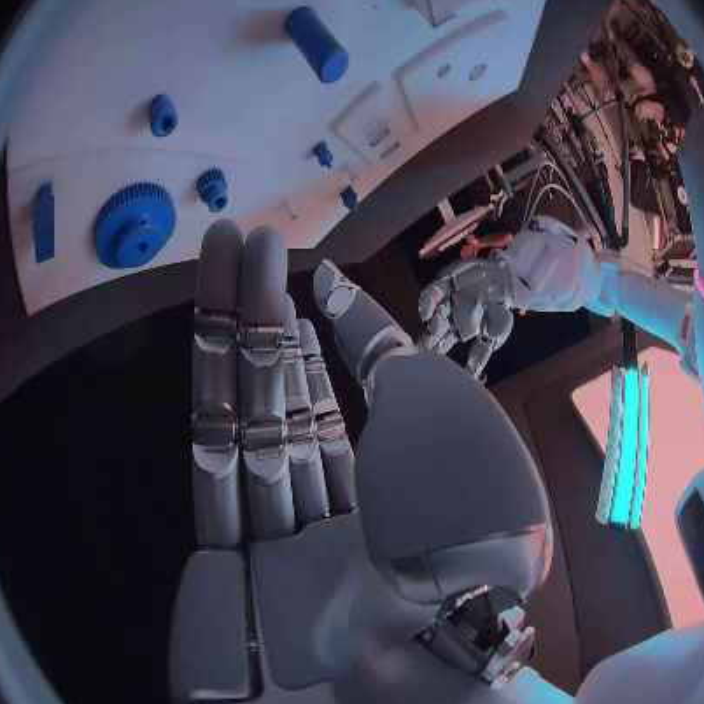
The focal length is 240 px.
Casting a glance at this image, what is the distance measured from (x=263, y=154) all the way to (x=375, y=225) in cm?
39.6

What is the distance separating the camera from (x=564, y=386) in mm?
1732

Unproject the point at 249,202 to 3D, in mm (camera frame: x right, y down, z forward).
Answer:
(-99, -116, 202)

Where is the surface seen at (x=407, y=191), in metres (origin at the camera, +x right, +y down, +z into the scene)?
(0.107, -0.262, 0.433)

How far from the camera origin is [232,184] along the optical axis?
16.8 centimetres

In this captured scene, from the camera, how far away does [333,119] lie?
170mm

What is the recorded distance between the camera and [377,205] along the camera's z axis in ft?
1.385

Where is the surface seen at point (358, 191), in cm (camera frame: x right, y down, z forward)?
(0.7, -19.0, 32.3)

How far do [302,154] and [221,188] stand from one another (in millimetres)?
83

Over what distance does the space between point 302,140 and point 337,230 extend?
25.2cm

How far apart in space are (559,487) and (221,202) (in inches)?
78.03

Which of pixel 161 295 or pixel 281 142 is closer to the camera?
pixel 281 142

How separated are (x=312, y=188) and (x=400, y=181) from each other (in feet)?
0.635

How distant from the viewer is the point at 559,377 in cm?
186.7

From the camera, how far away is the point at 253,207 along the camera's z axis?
213mm

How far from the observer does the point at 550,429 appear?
1.517 metres

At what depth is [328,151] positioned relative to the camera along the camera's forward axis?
194 mm

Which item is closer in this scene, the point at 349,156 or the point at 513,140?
the point at 349,156

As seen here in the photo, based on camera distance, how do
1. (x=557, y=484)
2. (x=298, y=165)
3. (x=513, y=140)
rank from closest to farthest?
(x=298, y=165) → (x=513, y=140) → (x=557, y=484)

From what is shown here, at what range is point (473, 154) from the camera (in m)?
0.396

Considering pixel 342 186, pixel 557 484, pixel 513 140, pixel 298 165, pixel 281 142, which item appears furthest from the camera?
pixel 557 484

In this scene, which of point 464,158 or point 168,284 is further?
point 464,158
